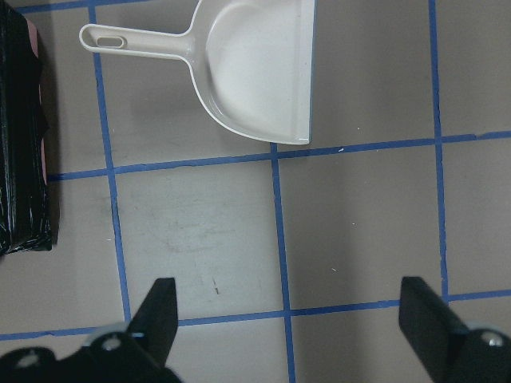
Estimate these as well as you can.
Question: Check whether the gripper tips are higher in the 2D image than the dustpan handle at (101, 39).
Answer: No

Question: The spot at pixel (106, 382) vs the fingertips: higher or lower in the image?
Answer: Lower

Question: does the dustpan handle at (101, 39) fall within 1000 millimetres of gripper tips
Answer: Yes

